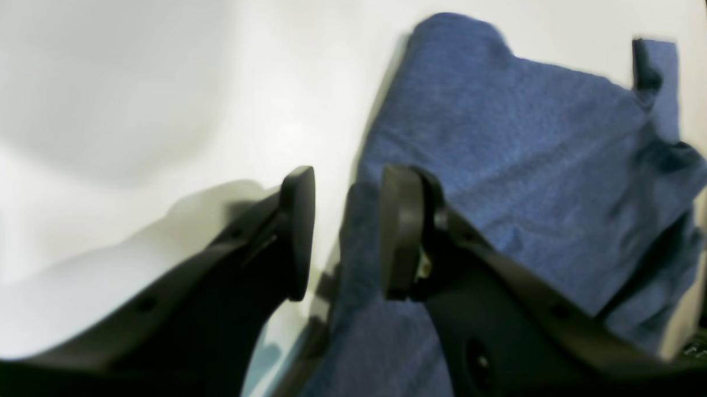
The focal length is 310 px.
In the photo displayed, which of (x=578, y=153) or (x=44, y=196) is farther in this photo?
(x=578, y=153)

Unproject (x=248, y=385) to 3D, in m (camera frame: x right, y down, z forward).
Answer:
(-0.050, 0.089, 0.147)

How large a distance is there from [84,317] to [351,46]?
17.2 centimetres

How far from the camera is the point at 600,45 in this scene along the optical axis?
0.308 metres

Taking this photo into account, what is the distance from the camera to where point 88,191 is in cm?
11.9

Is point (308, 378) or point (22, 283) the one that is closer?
point (22, 283)

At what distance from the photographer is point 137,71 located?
127mm

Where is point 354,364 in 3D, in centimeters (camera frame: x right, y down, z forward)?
(0.1, 8.9, 16.5)

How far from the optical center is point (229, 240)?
0.083m

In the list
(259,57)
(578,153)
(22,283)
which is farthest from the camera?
(578,153)

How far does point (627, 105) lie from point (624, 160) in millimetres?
54

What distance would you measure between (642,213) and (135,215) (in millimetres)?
442

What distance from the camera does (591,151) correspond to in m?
0.280

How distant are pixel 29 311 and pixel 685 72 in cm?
70.5

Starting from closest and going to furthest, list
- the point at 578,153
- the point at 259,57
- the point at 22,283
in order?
the point at 22,283
the point at 259,57
the point at 578,153

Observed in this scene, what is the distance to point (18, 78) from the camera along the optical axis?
0.362 feet

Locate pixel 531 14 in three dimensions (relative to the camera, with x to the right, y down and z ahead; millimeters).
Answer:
(144, -150, 252)

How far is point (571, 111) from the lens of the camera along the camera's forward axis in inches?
10.48

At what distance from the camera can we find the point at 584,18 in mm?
292

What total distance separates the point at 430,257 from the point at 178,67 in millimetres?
128

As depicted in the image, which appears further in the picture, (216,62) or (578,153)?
(578,153)

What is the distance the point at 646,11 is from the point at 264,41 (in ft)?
1.529

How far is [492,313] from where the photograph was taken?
68 mm
